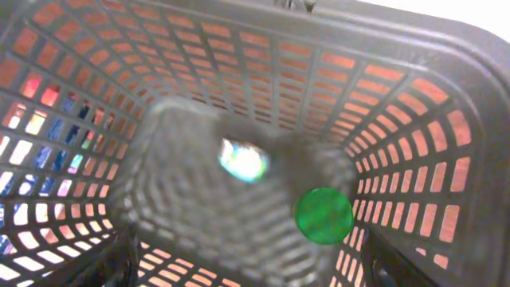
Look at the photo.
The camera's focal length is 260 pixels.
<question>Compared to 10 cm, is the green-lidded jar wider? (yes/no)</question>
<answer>No</answer>
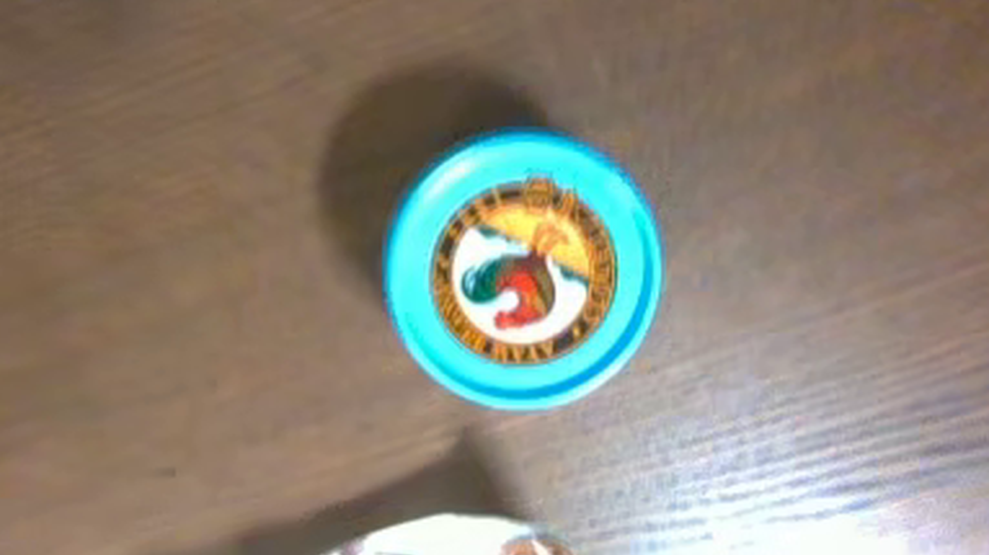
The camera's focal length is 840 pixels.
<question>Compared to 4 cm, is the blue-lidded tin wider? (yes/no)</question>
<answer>Yes</answer>
